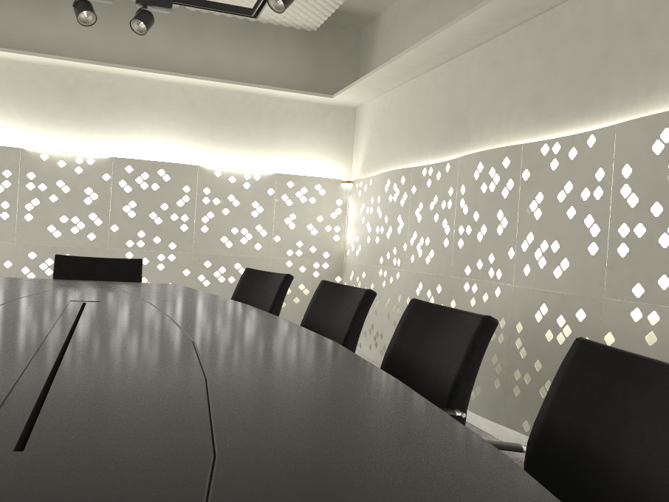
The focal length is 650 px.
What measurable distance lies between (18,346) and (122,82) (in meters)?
3.92

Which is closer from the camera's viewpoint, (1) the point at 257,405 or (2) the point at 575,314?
(1) the point at 257,405

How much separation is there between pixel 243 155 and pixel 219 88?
0.53m

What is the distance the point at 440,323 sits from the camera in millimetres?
1692

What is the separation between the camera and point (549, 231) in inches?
108

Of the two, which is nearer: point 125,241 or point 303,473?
point 303,473

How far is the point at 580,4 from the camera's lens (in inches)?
109

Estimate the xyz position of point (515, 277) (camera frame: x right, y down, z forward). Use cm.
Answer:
(83, 12, 298)

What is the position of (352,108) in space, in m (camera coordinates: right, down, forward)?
(0.15, -1.17, 5.39)

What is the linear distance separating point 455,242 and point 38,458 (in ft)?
9.92

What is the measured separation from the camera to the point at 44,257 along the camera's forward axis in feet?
15.0

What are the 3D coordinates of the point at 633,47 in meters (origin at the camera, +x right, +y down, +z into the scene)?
(1.13, -0.77, 2.46)

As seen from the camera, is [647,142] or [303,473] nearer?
[303,473]

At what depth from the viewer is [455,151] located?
12.3 ft

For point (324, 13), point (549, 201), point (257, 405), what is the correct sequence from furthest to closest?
point (324, 13)
point (549, 201)
point (257, 405)

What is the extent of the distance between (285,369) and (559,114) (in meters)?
2.12

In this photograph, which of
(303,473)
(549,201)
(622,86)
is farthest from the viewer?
(549,201)

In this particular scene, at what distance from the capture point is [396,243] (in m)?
4.32

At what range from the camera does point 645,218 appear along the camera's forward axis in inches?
89.1

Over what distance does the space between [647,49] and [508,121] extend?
90 cm

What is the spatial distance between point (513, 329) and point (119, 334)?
197 centimetres

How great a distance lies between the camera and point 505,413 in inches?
118

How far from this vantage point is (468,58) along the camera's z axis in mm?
3658
